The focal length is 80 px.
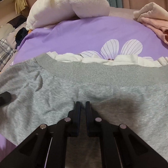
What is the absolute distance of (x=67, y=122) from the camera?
0.068 metres

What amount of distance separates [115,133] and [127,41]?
237 millimetres

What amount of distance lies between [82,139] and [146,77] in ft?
0.462

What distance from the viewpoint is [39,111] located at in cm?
11.4

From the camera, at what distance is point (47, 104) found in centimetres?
11.8

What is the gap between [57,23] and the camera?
0.286m

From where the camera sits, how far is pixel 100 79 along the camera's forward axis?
128 mm

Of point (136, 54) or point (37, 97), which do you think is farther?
point (136, 54)

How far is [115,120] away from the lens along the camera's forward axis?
0.092 metres

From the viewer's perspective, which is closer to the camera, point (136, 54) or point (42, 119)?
point (42, 119)

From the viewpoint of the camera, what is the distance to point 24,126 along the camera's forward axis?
3.83 inches

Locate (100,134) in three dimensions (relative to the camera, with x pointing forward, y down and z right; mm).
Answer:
(60, 46, 15)

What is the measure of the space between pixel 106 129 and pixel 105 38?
0.243m

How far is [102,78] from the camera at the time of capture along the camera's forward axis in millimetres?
127

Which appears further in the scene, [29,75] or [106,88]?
[29,75]

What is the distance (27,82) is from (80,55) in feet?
0.508

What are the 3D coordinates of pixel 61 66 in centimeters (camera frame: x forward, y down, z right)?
(16.0, -3.6, -4.7)
